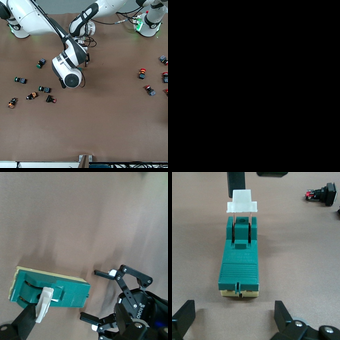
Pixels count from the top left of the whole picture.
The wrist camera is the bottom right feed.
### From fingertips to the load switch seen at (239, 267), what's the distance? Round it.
Around 5cm to the load switch seen at (239, 267).

